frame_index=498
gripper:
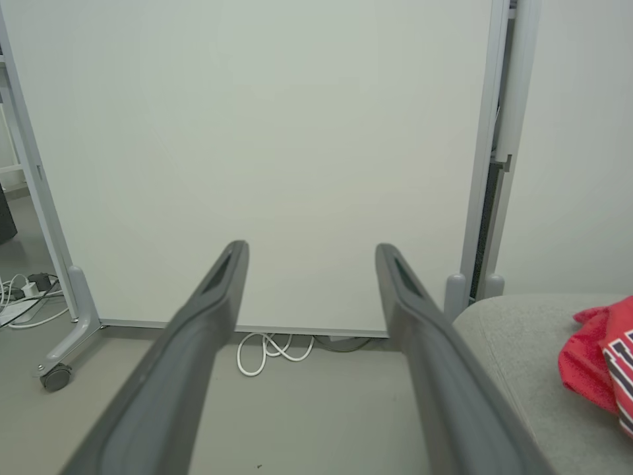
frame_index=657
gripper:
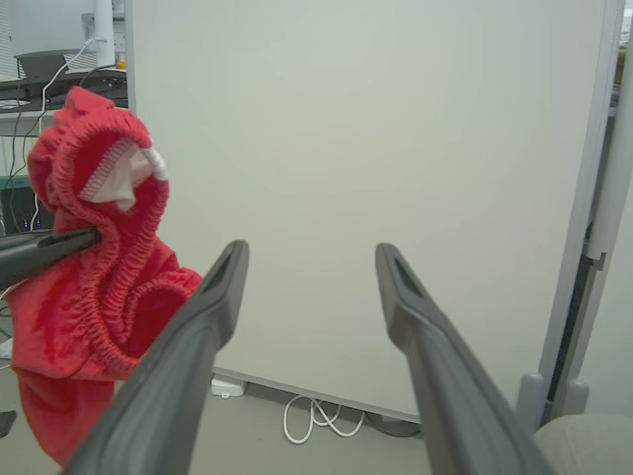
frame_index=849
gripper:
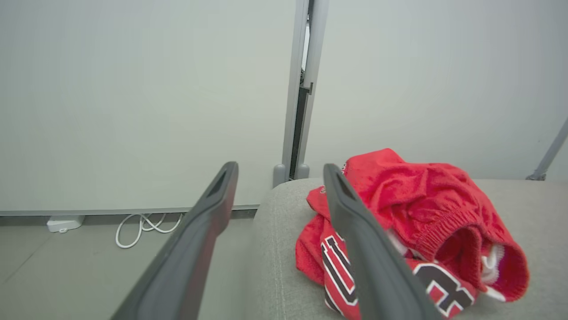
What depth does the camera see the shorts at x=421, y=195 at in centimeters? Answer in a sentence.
I'd say 20.3 centimeters.
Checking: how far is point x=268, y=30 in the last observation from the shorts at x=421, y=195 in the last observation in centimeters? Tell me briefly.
About 50.9 centimeters, straight-line.
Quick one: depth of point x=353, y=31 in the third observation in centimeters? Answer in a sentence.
It's roughly 55.5 centimeters from the lens.
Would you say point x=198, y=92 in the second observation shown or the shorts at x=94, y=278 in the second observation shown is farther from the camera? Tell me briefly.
Point x=198, y=92 in the second observation shown, by depth.
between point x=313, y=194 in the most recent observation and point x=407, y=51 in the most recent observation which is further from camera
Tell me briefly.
Probably point x=407, y=51 in the most recent observation.
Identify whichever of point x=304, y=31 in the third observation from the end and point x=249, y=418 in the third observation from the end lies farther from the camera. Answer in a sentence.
I think point x=249, y=418 in the third observation from the end.
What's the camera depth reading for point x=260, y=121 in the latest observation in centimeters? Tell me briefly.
About 63.8 centimeters.
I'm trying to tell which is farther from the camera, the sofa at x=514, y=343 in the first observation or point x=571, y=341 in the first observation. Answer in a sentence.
It would be the sofa at x=514, y=343 in the first observation.
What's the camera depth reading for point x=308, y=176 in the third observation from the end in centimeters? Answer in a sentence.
It's 67.9 centimeters away.
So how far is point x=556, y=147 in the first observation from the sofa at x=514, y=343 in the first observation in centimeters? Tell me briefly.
About 44.3 centimeters.
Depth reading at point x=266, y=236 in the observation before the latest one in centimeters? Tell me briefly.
Depth: 76.0 centimeters.
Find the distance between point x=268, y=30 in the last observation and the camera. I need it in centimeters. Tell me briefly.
About 53.1 centimeters from the camera.
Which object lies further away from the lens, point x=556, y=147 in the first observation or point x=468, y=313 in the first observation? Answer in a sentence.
That would be point x=556, y=147 in the first observation.
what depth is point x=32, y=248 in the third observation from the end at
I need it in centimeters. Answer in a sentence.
It's about 166.3 centimeters away.
